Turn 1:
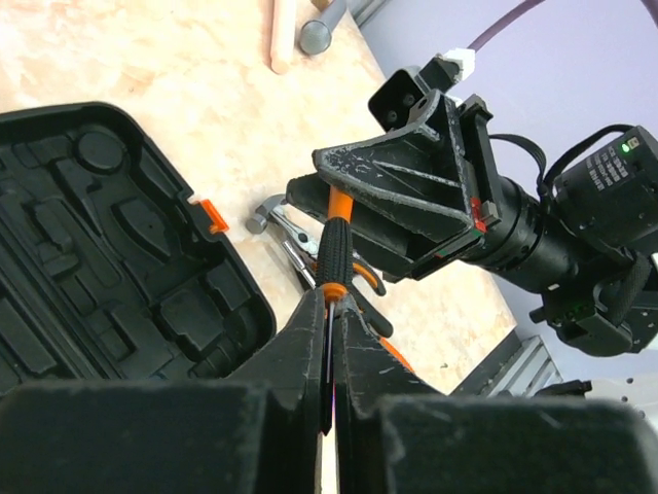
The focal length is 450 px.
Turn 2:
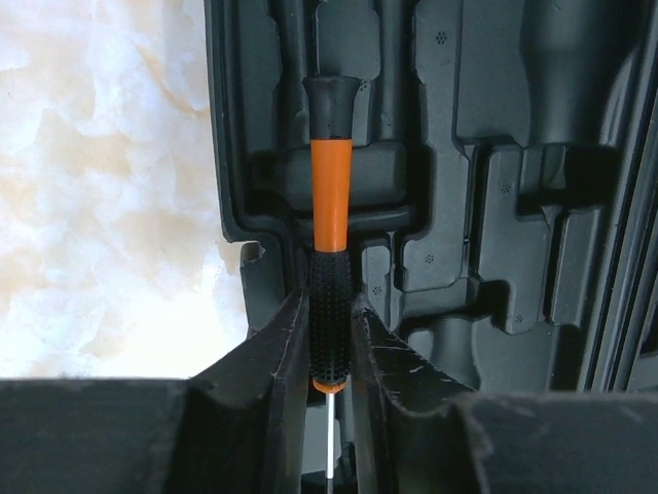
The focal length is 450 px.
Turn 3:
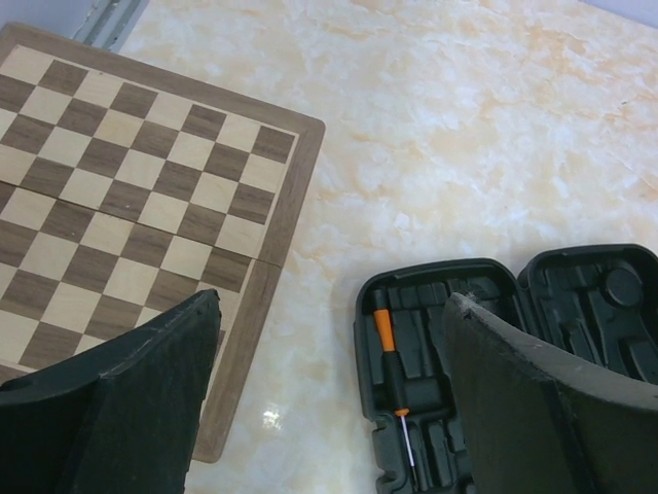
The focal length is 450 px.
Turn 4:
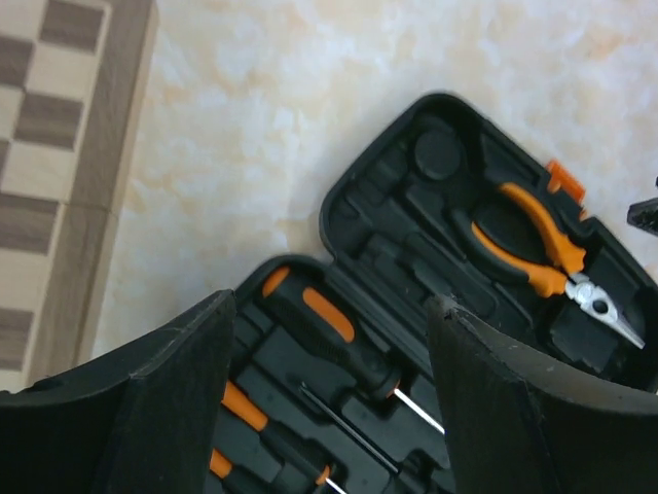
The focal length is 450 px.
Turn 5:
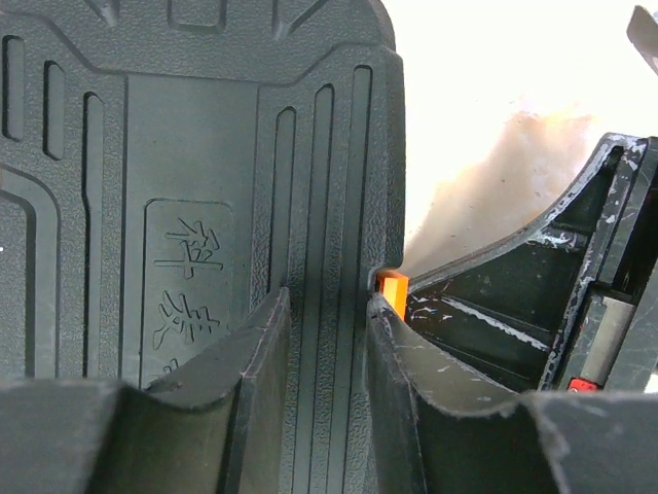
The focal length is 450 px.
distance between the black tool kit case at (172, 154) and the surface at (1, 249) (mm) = 61
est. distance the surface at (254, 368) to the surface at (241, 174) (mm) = 73
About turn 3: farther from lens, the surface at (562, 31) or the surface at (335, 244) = surface at (562, 31)
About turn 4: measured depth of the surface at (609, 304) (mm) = 301
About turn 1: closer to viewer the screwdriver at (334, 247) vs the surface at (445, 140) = screwdriver at (334, 247)
